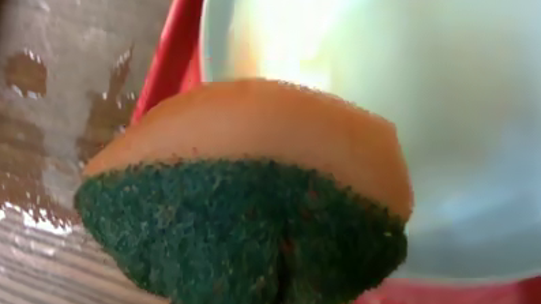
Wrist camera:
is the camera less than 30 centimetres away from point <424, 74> Yep
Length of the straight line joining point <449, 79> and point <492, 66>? About 1.7 centimetres apart.
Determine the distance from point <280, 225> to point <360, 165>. 1.9 centimetres
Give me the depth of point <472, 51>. I'd say 17.7 centimetres.
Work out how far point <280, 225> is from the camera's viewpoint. Close to 7.1 centimetres.
